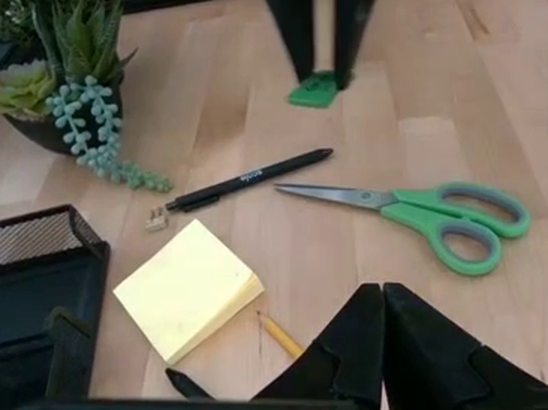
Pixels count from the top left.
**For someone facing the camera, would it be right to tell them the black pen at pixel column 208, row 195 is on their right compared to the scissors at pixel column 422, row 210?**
Yes

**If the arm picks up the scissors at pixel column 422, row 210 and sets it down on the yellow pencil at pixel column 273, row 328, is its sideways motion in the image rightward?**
No

